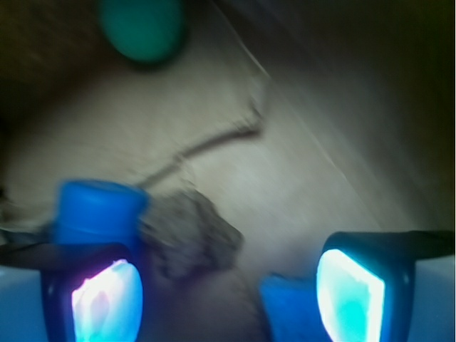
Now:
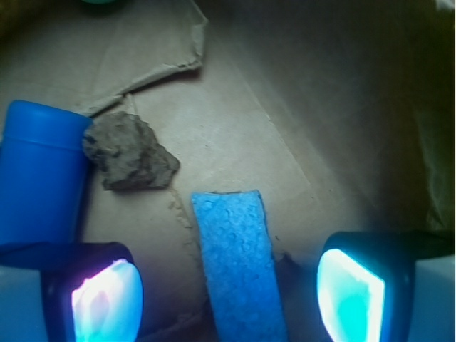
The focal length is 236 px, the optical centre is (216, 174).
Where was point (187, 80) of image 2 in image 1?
[246, 138]
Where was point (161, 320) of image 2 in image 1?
out of view
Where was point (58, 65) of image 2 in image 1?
[111, 128]
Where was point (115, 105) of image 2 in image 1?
[169, 170]
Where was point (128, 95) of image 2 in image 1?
[184, 160]
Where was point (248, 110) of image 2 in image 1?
[319, 171]
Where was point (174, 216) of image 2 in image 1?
[238, 299]
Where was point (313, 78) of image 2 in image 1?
[399, 131]
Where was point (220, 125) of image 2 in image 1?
[287, 190]
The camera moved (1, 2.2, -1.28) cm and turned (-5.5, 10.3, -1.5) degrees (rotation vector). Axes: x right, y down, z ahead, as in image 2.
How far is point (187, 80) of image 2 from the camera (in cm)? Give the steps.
Same point in image 1: (246, 138)
Lens distortion: small
Corrected for the turn = (246, 138) rotated by (5.5, -10.3, 1.5) degrees = (205, 115)
Parallax in y = 115 − 80 = 35 px
Pixels from centre = 115 − 174 = -59 px
Depth = (focal length × move down − pixels from centre × move ahead) ÷ parallax = (236 × 2.2 − (-59) × (-1.28)) ÷ 35 = (519.2 − 75.52) ÷ 35 = 443.68 ÷ 35 = 12.7 cm
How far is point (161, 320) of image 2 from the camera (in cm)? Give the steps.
Same point in image 1: out of view, so can't triangulate
Depth by eye ≈ 10.8 cm
